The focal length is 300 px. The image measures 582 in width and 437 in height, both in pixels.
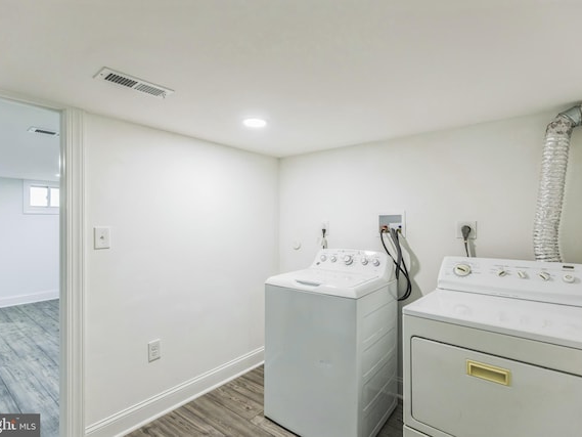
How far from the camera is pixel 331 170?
262cm

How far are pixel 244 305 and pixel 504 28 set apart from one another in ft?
8.03

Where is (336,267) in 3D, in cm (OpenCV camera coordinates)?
(34, 37, 231)

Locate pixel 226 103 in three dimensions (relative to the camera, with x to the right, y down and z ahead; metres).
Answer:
(-0.34, -0.61, 1.63)

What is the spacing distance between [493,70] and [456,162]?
2.74 feet

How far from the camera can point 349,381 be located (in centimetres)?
166

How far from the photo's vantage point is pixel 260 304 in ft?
9.24

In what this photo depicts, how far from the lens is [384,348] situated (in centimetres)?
196

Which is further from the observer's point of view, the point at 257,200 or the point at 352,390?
the point at 257,200

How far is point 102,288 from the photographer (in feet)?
6.00

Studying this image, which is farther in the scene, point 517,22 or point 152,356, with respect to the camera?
point 152,356

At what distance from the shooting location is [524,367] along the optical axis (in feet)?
3.55

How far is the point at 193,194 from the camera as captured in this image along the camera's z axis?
7.57 feet

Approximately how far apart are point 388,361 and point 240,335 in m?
1.25

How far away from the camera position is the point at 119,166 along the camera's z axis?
190cm

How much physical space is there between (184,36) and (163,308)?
172 centimetres

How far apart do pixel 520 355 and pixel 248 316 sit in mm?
2047

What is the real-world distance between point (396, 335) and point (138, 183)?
2049 mm

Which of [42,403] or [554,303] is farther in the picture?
[42,403]

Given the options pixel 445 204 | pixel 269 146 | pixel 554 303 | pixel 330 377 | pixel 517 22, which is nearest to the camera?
pixel 517 22

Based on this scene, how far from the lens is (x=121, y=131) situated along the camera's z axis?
1908 mm

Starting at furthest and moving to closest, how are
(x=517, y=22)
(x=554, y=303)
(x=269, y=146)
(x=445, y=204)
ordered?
(x=269, y=146)
(x=445, y=204)
(x=554, y=303)
(x=517, y=22)

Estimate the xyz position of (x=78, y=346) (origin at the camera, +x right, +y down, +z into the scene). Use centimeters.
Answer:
(-118, 71, 171)
